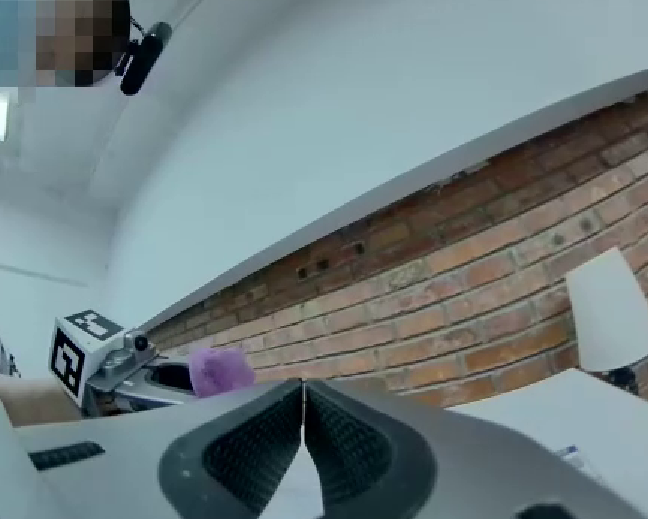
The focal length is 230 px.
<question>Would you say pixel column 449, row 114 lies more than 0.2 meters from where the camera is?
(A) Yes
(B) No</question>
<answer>(A)</answer>
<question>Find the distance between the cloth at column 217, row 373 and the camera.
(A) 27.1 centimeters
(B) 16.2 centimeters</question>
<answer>(B)</answer>
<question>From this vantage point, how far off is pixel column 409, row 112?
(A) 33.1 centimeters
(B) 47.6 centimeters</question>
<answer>(B)</answer>
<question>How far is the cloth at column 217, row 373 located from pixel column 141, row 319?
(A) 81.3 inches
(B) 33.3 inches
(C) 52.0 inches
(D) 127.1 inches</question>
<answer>(C)</answer>
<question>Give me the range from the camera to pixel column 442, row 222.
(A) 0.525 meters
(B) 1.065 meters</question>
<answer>(A)</answer>
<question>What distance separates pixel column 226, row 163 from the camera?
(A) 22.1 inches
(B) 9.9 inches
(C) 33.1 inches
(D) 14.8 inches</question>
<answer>(C)</answer>
